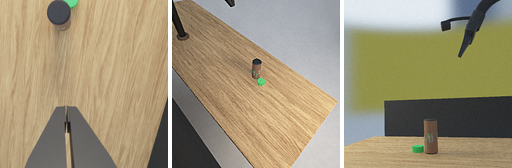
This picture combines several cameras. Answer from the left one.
Q: Tell me the along-axis distance from the gripper's tips to the can.
A: Close to 288 millimeters.
